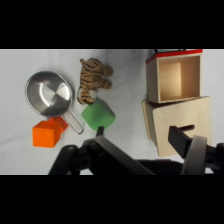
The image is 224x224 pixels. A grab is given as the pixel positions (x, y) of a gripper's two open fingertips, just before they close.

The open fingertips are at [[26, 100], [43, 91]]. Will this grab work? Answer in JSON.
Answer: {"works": true}

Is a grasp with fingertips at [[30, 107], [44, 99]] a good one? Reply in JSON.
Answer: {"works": true}

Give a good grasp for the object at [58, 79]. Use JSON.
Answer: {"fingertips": [[23, 91], [44, 92]]}

